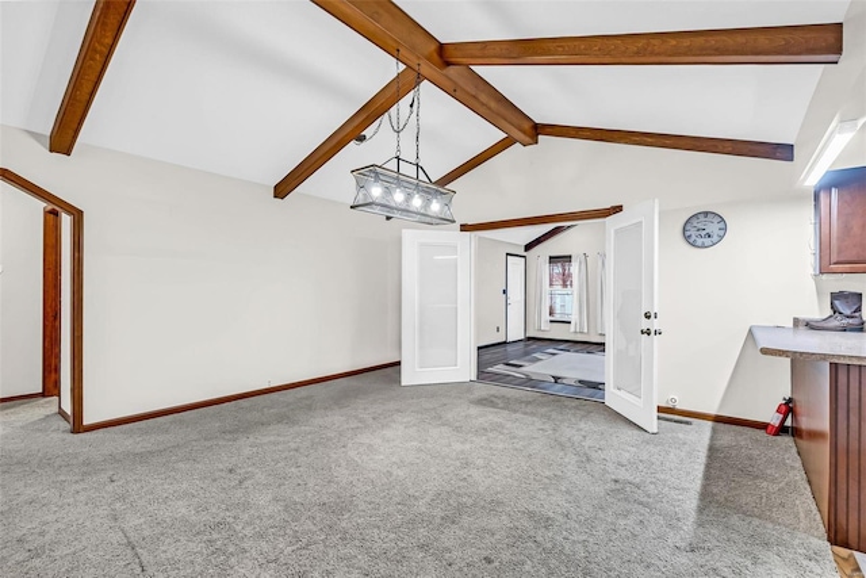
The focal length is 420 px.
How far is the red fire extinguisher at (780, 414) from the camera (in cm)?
343.6
